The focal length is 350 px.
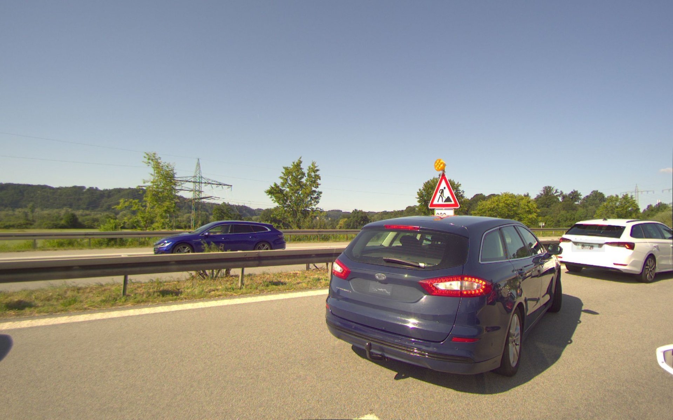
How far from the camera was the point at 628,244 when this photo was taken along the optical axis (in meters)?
7.93

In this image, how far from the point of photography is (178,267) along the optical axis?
593cm

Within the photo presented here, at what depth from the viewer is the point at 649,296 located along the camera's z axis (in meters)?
6.44

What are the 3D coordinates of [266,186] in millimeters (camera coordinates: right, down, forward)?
(-5828, -1998, 27881)

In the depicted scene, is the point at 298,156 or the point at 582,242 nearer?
the point at 582,242

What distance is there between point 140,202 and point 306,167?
12.3 m

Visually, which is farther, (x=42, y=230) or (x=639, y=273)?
(x=42, y=230)

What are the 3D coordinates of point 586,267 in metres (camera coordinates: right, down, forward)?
(7.00, 1.50, 9.75)

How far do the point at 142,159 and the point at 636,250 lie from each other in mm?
24013

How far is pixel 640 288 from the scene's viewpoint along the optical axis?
23.4 feet

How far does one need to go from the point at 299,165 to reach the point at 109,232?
15.6 m

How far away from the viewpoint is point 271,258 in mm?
6741

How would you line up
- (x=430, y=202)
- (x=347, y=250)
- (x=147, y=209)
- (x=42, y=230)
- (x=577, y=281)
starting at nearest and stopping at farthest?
(x=347, y=250)
(x=577, y=281)
(x=430, y=202)
(x=42, y=230)
(x=147, y=209)

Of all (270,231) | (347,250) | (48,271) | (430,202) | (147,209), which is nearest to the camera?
(347,250)

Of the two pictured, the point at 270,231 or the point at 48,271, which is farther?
the point at 270,231

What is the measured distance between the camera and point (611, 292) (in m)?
6.71

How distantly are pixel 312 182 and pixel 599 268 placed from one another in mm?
21581

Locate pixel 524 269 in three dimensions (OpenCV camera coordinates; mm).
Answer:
(2035, 601, 3791)

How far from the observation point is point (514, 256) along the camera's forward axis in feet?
12.3

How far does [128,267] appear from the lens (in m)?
5.56

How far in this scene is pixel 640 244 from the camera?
26.5 ft

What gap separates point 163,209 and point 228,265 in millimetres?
17528

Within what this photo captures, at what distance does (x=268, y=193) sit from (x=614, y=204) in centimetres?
6379
